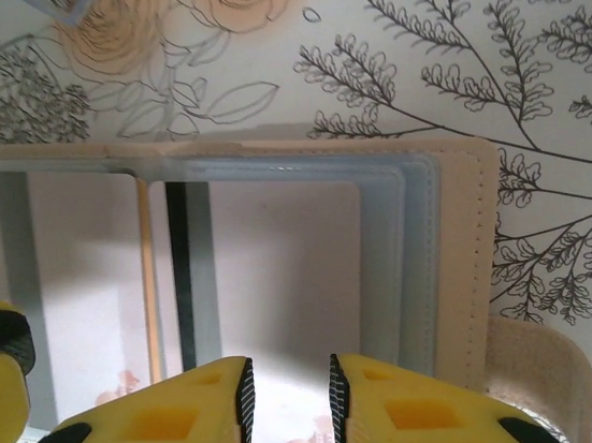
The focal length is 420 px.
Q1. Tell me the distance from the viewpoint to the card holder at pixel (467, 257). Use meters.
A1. Approximately 0.092 m

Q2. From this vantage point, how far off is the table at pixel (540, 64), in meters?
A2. Approximately 0.088 m

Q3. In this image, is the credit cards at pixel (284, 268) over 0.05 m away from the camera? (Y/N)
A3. Y

